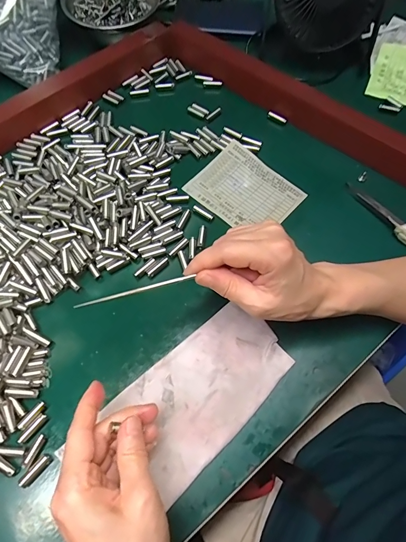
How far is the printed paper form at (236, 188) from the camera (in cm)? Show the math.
Edges: (207, 164), (283, 221)
Actual span ~ 10.5 cm
Apparent span = sqrt((283 - 207)**2 + (221 - 164)**2) = 95 px
Focal length ~ 350 px
Depth = focal length * actual span / apparent span = 350 * 10.5 / 95 = 38.7 cm
